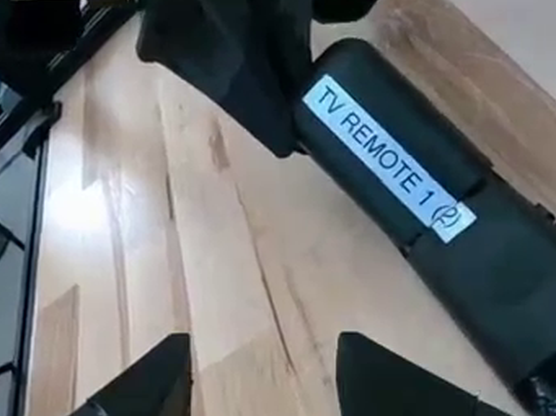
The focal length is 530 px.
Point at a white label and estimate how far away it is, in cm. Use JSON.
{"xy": [442, 214], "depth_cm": 15.1}
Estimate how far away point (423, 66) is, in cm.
24.2
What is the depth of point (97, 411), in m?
0.07
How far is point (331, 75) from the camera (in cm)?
16.9
